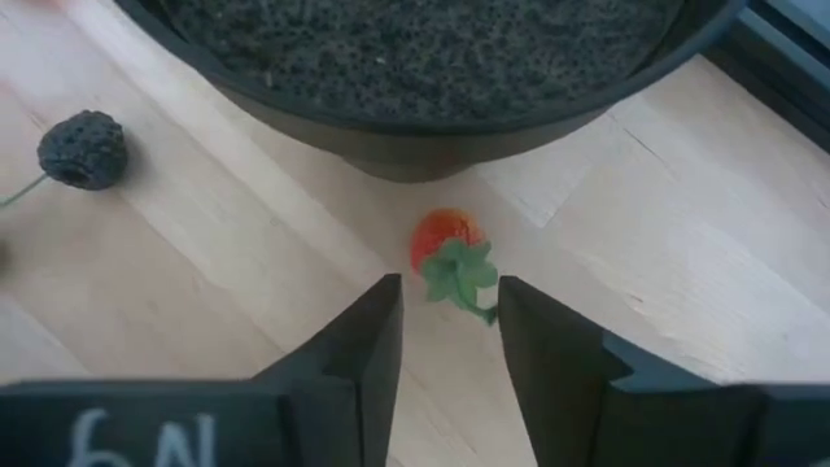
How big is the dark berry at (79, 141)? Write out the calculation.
Physical size ≈ 2.5 cm
Edges: (74, 115), (90, 190)
Size in pixels = √((90 − 74)² + (190 − 115)²) = 77 px
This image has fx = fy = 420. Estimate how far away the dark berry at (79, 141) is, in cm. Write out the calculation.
Distance = focal length × physical size ÷ size in pixels = 420 × 2.5 ÷ 77 = 13.6 cm
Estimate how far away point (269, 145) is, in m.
0.158
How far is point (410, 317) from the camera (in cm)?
15.0
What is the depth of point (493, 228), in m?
0.155
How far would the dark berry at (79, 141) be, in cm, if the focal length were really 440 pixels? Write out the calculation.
Distance = focal length × physical size ÷ size in pixels = 440 × 2.5 ÷ 77 = 14.3 cm
